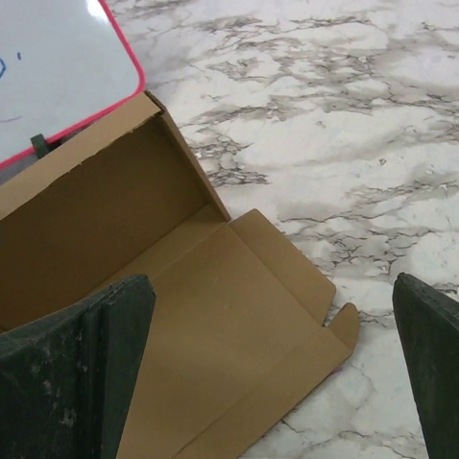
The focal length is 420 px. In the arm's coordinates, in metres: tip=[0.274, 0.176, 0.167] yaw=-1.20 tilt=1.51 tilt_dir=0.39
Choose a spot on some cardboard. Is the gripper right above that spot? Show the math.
Cardboard: pixel (108, 213)
Going straight down, the gripper lands at: (335, 396)
Offset right in the image ≈ -0.153 m
Offset up in the image ≈ 0.124 m
Image right, in the arm's axes = (cos(yaw), sin(yaw)) = (cos(-1.20), sin(-1.20)) = (0.362, -0.932)
Image up, in the arm's axes = (-sin(yaw), cos(yaw)) = (0.932, 0.362)
Move = offset right × image right + offset up × image up = -0.153 × (0.362, -0.932) + 0.124 × (0.932, 0.362) = (0.060, 0.187) m
Goal = tip + move = (0.274, 0.176) + (0.060, 0.187) = (0.334, 0.363) m
Distance to move = √(0.060² + 0.187²) = 0.196 m
Lined up (within 0.02 m)? 0.196 ≥ 0.02, so no
